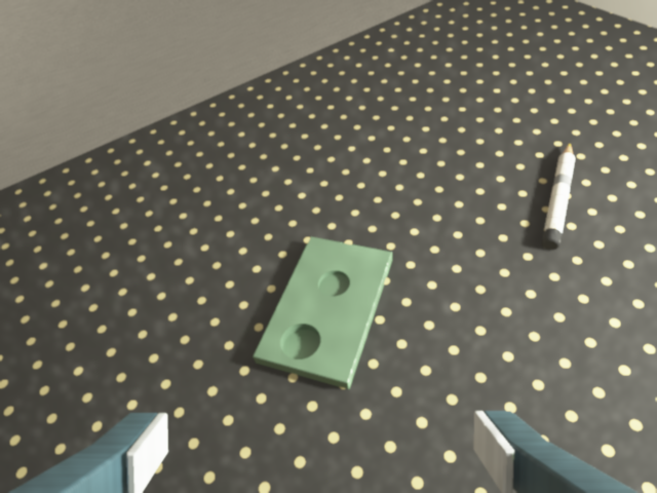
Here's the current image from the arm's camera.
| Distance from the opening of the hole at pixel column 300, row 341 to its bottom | 0.9 cm |
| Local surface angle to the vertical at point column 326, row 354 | 90° |
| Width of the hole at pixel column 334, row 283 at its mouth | 2.5 cm |
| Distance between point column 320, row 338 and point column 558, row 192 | 23.9 cm |
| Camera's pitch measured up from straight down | 41° |
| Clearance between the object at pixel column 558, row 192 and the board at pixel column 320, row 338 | 11.9 cm |
